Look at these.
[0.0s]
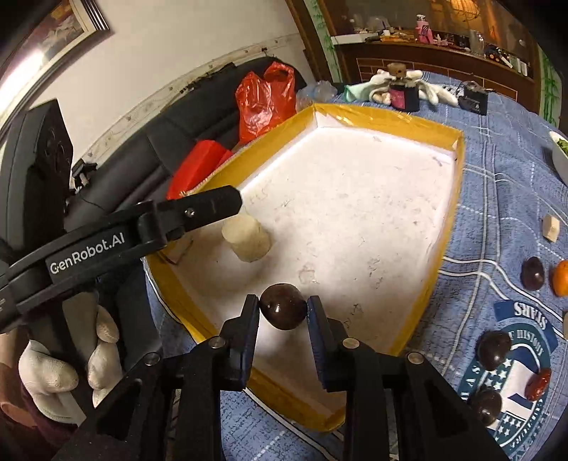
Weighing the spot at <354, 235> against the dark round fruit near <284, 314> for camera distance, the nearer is the dark round fruit near <284, 314>.
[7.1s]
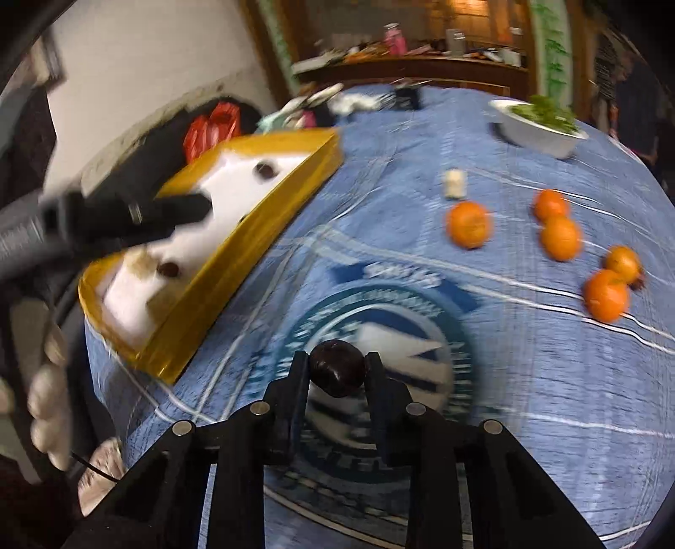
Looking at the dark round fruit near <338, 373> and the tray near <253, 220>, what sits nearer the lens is the dark round fruit.
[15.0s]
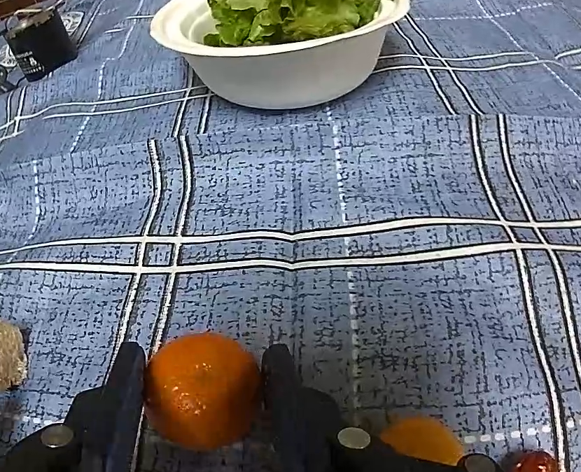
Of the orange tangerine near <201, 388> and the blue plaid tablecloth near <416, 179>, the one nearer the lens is the orange tangerine.
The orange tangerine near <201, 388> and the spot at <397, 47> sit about 0.25 m from each other.
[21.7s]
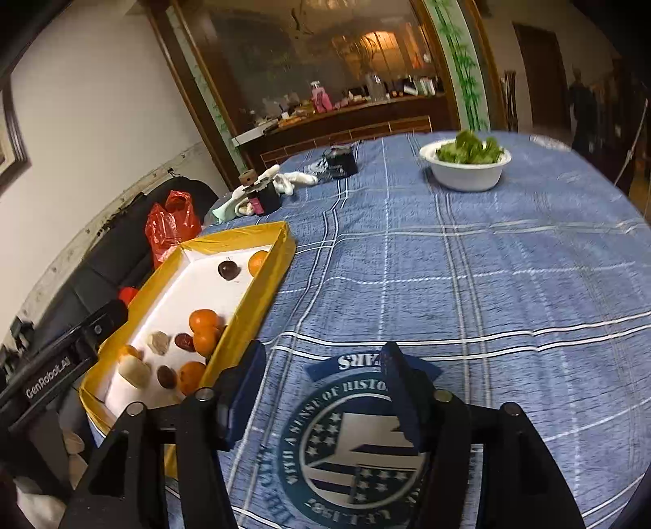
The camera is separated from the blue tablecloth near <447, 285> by 0.21 m.
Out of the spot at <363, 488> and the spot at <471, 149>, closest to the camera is the spot at <363, 488>.
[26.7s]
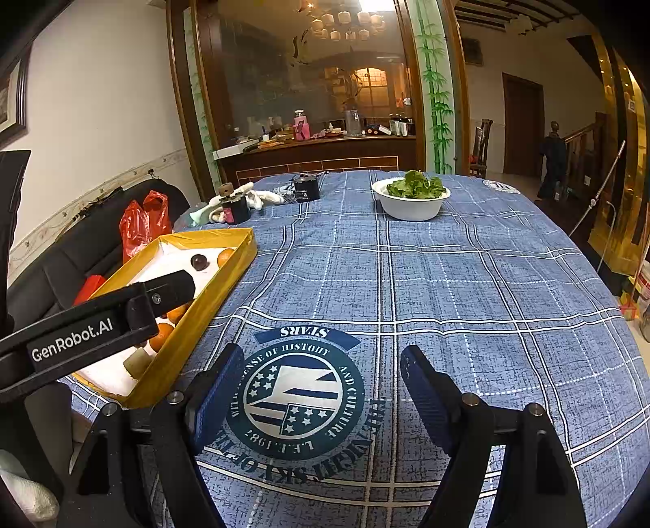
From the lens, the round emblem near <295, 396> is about 0.19 m away.
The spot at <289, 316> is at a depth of 0.27 m.
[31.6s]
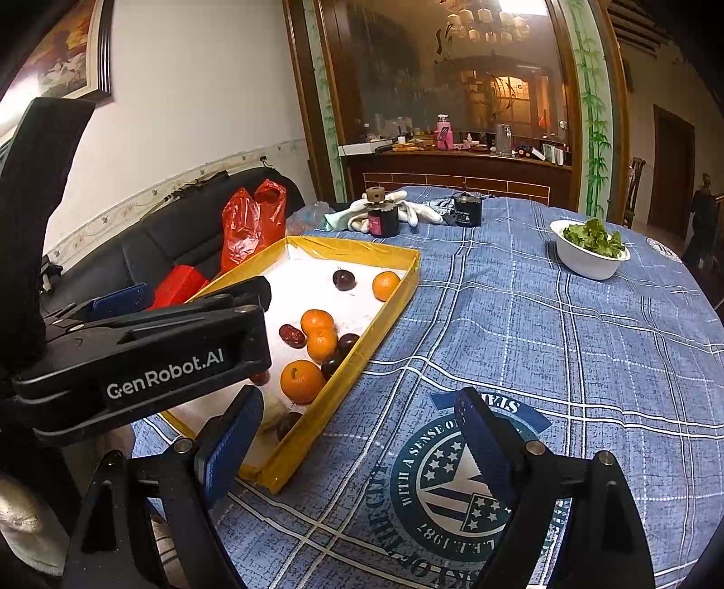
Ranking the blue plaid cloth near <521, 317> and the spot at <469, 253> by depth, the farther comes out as the spot at <469, 253>.
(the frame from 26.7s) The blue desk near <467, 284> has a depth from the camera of 0.27 m.
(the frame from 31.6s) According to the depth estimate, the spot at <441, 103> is 1.06 m from the camera.
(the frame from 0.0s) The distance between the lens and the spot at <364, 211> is 0.19 m.
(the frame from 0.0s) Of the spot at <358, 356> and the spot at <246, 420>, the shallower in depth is the spot at <358, 356>.
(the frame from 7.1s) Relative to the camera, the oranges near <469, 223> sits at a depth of 0.15 m.
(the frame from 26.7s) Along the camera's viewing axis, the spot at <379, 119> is 1.13 m out.
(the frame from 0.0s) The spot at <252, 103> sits 0.74 m from the camera.
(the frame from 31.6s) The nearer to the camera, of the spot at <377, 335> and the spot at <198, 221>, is the spot at <377, 335>.
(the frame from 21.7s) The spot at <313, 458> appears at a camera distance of 0.14 m.
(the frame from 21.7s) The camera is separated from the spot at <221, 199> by 1.17 m.
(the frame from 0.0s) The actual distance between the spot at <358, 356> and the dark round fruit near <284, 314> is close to 0.05 m.
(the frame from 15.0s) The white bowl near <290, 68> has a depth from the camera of 0.19 m.
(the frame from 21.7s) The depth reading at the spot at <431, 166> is 0.32 m.
